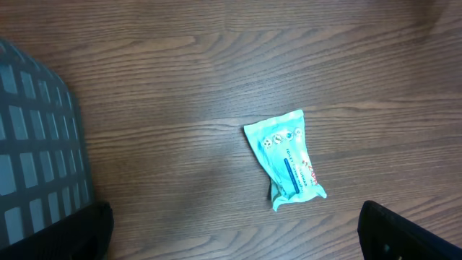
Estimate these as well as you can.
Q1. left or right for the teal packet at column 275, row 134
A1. right

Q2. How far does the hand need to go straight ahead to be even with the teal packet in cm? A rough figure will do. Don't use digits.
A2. twenty-two centimetres

